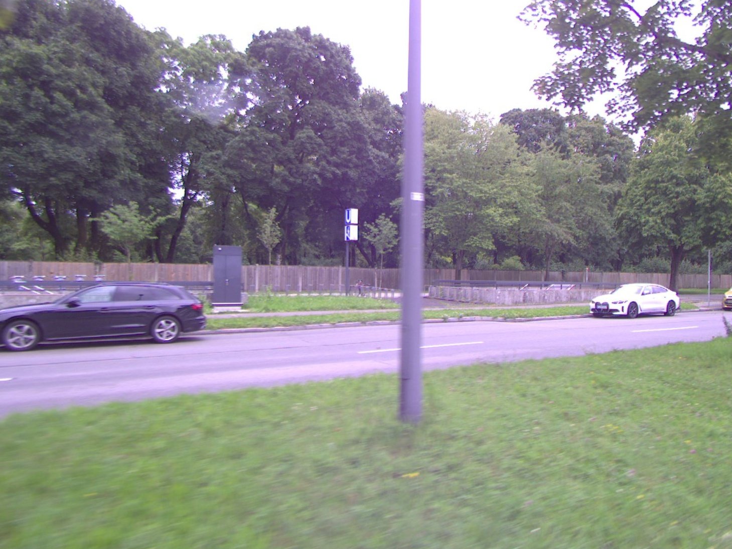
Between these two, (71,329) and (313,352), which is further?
(71,329)

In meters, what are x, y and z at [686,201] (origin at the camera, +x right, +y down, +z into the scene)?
(24.60, -5.37, 36.78)

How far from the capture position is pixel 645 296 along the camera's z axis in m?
21.3

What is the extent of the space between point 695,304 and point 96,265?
1335 inches

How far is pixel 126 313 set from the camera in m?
11.7

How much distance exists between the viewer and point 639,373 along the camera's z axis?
6.31m

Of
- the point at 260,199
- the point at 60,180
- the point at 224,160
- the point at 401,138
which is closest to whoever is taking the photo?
the point at 401,138

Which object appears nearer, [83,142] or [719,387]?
[719,387]

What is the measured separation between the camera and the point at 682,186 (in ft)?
113

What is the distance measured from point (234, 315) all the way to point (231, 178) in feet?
85.0

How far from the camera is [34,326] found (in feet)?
36.0

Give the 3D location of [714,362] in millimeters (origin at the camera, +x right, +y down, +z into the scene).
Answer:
(4858, 1173, 6659)

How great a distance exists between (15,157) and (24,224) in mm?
26355

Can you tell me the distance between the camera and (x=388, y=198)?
3649 centimetres

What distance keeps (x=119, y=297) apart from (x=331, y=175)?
2539 cm

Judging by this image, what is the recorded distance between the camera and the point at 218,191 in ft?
173

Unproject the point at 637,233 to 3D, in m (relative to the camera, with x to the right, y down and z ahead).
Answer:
(21.38, -3.12, 37.88)

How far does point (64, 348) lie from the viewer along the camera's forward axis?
35.6 feet

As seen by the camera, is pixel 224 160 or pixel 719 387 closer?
pixel 719 387

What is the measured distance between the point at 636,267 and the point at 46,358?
58745mm

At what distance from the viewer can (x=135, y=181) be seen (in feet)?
108

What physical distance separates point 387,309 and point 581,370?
1187cm

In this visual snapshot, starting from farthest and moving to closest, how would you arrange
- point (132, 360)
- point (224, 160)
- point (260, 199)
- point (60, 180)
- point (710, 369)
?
1. point (260, 199)
2. point (224, 160)
3. point (60, 180)
4. point (132, 360)
5. point (710, 369)
